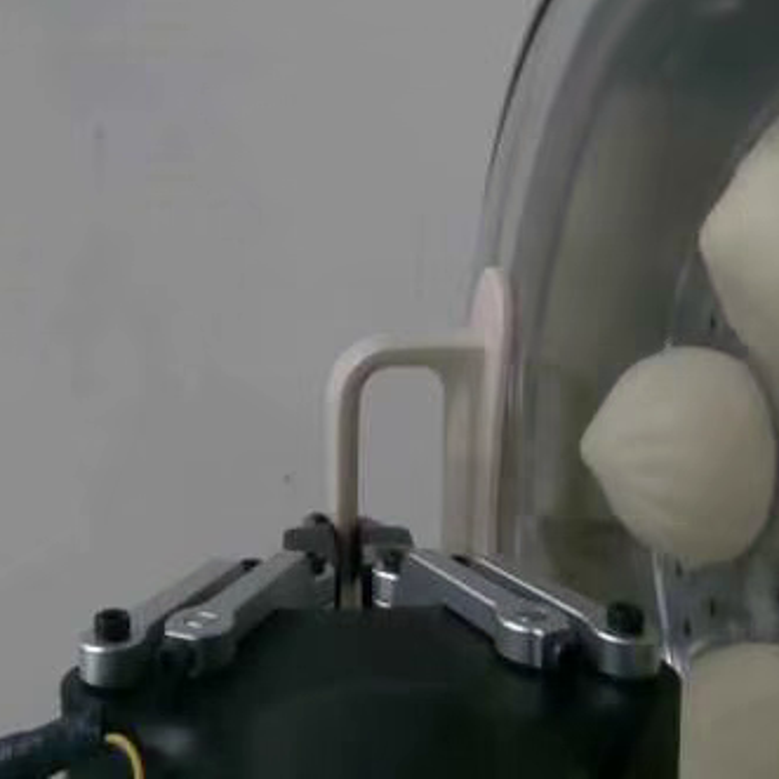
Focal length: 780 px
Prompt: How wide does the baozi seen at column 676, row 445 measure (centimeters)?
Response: approx. 6.4 cm

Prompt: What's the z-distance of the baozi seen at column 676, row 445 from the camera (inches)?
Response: approx. 10.3 in

